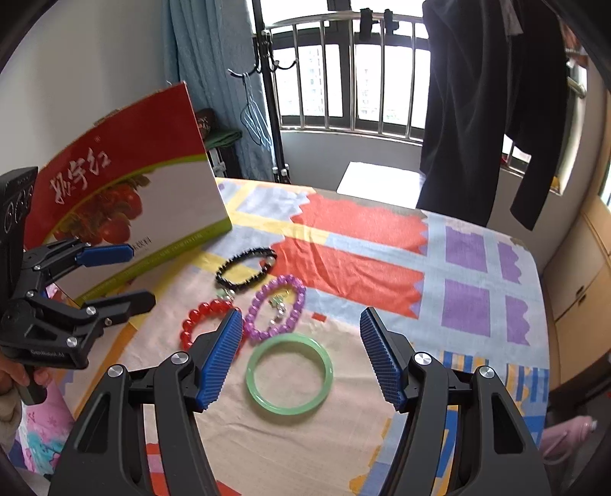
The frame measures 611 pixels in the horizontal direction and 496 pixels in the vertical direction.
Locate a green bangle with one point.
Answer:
[288, 374]

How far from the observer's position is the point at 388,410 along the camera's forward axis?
154mm

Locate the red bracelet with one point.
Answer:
[201,317]

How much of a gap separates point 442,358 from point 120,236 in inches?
15.25

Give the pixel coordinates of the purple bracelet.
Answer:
(275, 307)

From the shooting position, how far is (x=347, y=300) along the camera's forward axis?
0.761 ft

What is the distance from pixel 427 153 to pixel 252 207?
0.757m

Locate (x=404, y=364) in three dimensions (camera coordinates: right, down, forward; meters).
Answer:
(0.037, 0.039, 0.072)

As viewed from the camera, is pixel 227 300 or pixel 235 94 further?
pixel 235 94

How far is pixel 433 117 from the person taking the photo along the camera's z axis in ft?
2.097

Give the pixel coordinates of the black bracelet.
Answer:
[246,268]

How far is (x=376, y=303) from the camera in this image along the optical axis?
22.4 cm

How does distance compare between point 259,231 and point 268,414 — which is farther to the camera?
point 259,231

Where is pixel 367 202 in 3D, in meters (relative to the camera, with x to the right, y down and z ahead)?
(0.100, -0.080, 0.332)

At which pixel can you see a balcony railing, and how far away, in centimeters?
(353, 76), 77.2 centimeters

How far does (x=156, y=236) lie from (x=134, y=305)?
6.77 inches

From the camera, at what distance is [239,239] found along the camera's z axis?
31.1 centimetres

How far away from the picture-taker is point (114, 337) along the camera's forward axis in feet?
0.720

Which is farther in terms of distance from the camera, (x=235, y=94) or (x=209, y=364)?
(x=235, y=94)

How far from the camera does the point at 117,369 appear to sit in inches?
2.32

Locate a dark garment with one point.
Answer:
(492, 107)

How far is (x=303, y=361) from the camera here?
195 mm

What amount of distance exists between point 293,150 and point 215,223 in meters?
0.943
